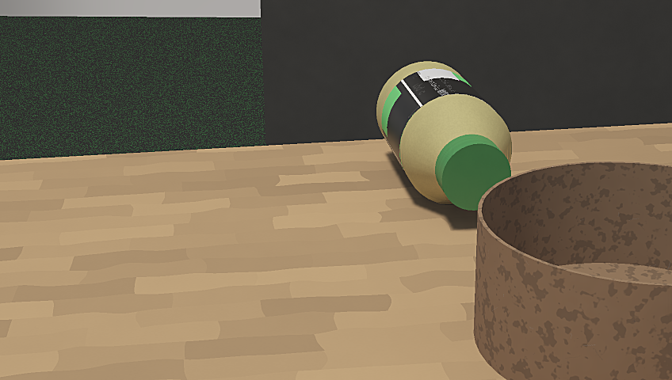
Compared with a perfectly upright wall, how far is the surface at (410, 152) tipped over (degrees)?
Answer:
7
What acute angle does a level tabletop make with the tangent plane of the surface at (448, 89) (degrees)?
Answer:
2
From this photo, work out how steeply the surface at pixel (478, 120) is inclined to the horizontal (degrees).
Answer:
35
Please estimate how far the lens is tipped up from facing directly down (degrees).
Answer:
69
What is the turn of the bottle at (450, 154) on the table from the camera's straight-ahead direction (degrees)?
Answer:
8
